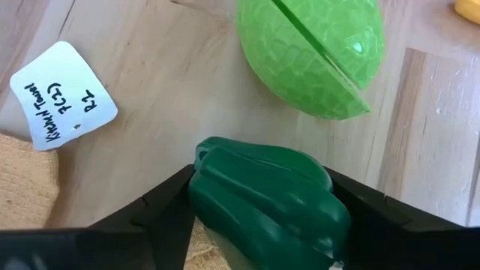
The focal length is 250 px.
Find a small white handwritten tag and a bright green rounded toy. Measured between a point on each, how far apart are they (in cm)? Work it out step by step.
Small white handwritten tag: pixel (64, 94), depth ≈ 11.2 cm
Bright green rounded toy: pixel (311, 52), depth ≈ 7.3 cm
Offset in the image plane ≈ 10.3 cm
Depth offset = 11.2 - 7.3 = 3.9 cm
Straight-line distance = sqrt(offset in the image plane^2 + depth offset^2) = sqrt(10.3^2 + 3.9^2) = 11.0 cm
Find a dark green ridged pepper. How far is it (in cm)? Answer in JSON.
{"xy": [262, 199], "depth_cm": 7.4}
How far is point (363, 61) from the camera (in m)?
0.076
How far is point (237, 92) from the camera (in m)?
0.116
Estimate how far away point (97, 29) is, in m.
0.117
